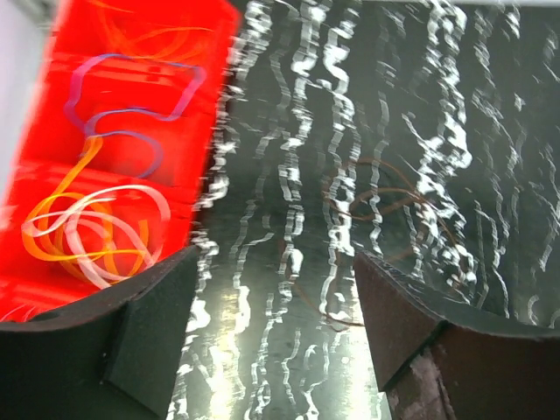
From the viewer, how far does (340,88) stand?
41.8cm

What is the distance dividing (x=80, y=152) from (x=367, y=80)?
1.206 ft

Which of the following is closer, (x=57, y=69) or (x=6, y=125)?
(x=57, y=69)

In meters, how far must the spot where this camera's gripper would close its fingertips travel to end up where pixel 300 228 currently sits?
0.25

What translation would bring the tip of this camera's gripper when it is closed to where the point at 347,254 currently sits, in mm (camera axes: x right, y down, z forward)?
(78, 27, 240)

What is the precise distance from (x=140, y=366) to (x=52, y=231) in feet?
1.24

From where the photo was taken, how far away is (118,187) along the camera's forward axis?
33.5cm

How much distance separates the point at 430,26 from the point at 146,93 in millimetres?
352

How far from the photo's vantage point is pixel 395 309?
0.10 meters

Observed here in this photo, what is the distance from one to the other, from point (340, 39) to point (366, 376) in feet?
1.32

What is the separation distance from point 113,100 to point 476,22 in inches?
17.97

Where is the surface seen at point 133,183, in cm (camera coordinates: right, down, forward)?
(-14.7, -3.0, 33.7)

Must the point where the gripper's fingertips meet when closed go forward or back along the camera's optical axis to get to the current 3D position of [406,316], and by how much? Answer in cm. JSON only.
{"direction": "back", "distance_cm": 6.0}

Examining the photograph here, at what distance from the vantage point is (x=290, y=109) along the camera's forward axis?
0.42 metres

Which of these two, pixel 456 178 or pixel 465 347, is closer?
pixel 465 347

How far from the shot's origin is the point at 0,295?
1.073 feet

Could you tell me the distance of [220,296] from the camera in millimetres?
392

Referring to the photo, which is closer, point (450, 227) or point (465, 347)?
point (465, 347)

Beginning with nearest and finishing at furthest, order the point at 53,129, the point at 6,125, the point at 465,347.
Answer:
the point at 465,347 → the point at 53,129 → the point at 6,125

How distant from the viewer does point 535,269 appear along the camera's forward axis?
373mm

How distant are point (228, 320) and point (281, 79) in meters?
0.30

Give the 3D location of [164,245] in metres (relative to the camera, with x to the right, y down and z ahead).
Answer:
(-0.124, 0.034, 0.361)

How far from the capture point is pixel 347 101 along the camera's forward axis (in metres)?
0.41

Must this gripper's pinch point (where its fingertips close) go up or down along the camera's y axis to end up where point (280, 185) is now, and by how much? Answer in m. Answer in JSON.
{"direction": "up", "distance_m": 0.053}

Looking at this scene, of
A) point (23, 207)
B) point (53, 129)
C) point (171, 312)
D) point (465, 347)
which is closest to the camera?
point (465, 347)

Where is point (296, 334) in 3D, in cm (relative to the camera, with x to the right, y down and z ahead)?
(1.7, 13.6, 38.1)

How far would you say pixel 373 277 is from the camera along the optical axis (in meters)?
0.12
